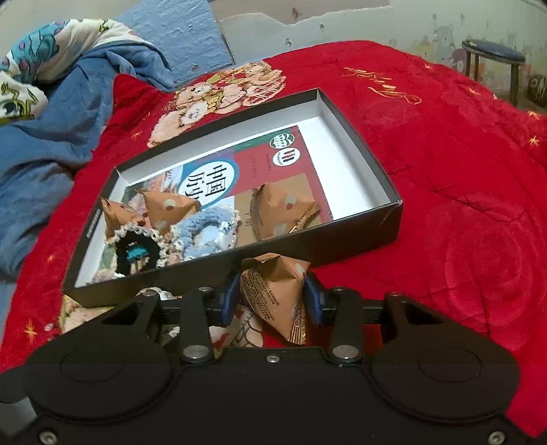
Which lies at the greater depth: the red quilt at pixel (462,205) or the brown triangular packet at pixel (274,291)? red quilt
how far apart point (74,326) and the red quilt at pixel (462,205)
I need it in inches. 15.7
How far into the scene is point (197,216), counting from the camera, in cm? 22.5
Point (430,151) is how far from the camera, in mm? 211
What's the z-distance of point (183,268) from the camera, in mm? 166
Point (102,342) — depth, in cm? 5.1
